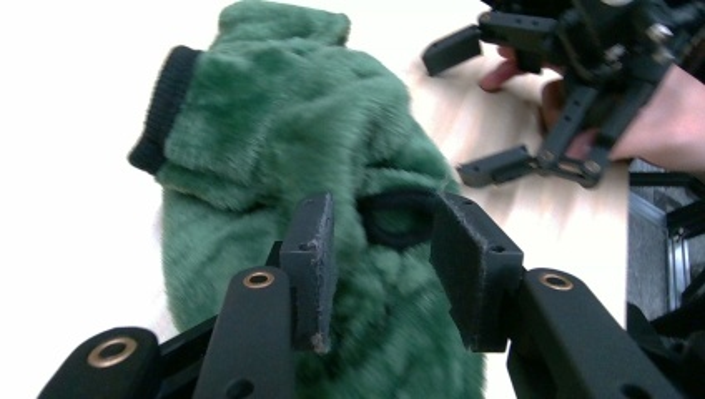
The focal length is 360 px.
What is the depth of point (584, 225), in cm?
24.4
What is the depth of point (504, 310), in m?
0.076
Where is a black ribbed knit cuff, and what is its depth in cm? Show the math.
Pixel: (157, 107)
Edges: (142, 171), (187, 47)
Size in pixels = √((187 - 142)² + (171 - 47)²) = 132 px
Real size ≈ 4.9 cm
Distance = focal length × real size / size in pixels = 360 × 4.9 / 132 = 13.4 cm
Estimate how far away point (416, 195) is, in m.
0.141
